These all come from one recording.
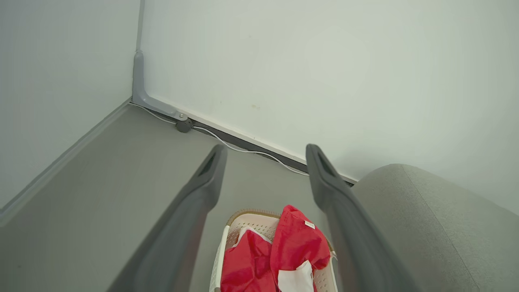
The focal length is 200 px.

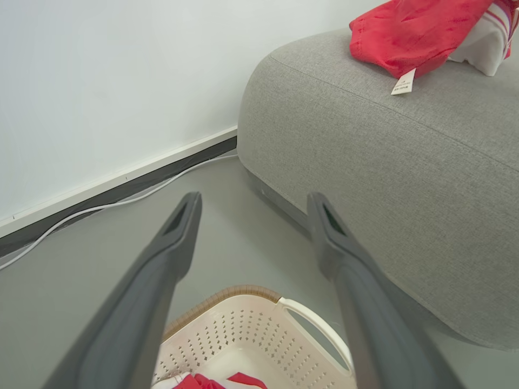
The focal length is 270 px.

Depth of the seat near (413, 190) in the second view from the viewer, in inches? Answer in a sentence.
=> The camera is 11.8 inches from the seat near (413, 190) in the second view.
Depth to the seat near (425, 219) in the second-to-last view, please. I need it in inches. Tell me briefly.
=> Roughly 17.9 inches from the viewpoint.
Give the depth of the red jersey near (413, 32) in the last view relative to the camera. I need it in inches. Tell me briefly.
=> Depth: 11.8 inches.
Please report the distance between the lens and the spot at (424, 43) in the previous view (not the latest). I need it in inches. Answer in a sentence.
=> That's 20.2 inches.
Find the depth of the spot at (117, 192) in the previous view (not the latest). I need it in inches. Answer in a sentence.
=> Its depth is about 18.8 inches.
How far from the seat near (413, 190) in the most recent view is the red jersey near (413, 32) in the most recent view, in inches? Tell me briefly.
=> 7.2 inches or so.
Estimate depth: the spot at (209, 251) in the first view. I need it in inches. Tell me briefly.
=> Close to 18.6 inches.
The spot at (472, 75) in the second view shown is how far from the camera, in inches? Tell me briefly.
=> Estimated at 12.9 inches.
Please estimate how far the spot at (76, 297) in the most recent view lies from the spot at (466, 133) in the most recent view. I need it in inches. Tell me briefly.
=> Roughly 21.9 inches.
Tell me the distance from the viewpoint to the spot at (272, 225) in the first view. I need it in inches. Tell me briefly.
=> Somewhere near 18.7 inches.
